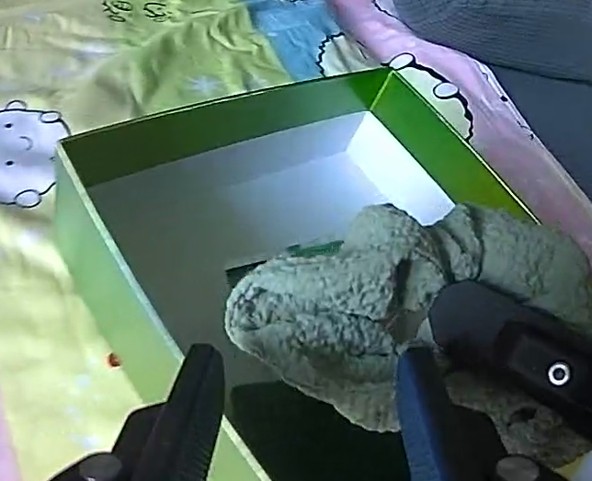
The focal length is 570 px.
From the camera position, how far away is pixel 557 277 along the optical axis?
0.429ft

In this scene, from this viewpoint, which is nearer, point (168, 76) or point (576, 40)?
point (168, 76)

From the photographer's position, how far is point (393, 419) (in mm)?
138

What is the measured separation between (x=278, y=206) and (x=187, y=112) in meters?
0.09

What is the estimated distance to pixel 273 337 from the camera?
0.428 feet

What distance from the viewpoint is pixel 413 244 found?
0.433 feet

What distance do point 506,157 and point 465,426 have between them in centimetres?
42.9

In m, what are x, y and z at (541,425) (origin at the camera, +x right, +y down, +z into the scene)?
(0.058, 0.045, 0.121)

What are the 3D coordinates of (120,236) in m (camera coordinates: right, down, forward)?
(-0.084, -0.001, 0.263)

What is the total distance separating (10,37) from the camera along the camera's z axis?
0.34 m

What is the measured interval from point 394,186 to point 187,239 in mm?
136

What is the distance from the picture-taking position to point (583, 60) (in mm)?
635

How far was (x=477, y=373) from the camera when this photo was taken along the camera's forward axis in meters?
0.12

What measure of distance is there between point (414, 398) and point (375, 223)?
5.0 centimetres

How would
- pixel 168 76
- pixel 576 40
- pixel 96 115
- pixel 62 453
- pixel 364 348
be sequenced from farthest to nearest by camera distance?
pixel 576 40 → pixel 168 76 → pixel 96 115 → pixel 62 453 → pixel 364 348

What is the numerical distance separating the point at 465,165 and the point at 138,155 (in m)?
0.17

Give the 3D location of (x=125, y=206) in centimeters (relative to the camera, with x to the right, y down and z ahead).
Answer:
(-8.1, -1.6, 25.9)

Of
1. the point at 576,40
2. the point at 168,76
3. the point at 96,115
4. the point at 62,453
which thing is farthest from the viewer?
the point at 576,40

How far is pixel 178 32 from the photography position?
397mm

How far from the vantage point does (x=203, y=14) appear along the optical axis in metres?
0.43

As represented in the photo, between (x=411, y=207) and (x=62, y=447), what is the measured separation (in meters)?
0.24

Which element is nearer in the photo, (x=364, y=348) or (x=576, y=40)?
(x=364, y=348)

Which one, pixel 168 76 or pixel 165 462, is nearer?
pixel 165 462
